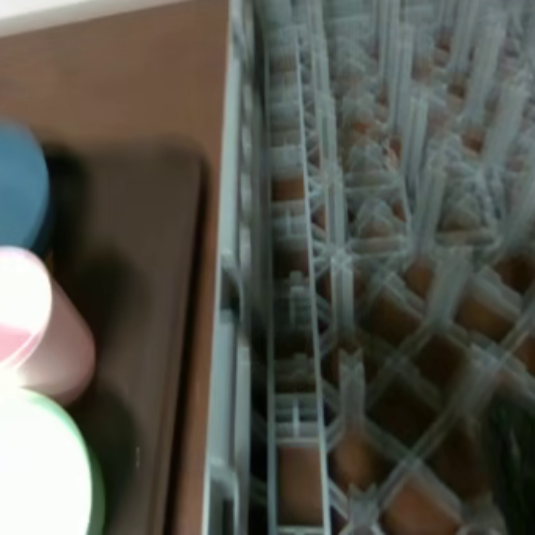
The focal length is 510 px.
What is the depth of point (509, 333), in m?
0.287
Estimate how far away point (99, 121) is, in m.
0.468
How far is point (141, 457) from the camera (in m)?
0.301
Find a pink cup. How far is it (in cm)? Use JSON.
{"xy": [7, 338], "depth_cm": 30.6}
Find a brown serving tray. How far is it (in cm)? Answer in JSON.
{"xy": [129, 188], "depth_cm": 41.5}
